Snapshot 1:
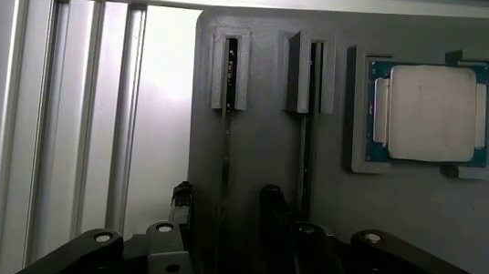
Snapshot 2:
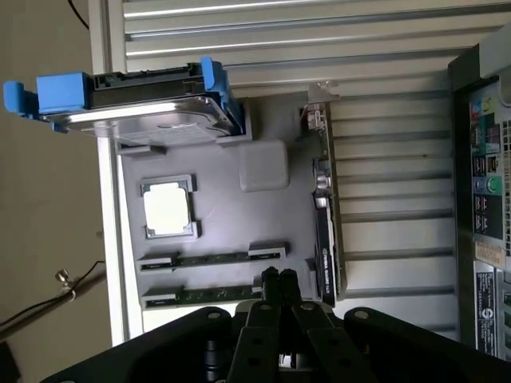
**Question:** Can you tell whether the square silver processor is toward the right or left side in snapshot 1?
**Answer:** right

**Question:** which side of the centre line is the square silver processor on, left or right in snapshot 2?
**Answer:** left

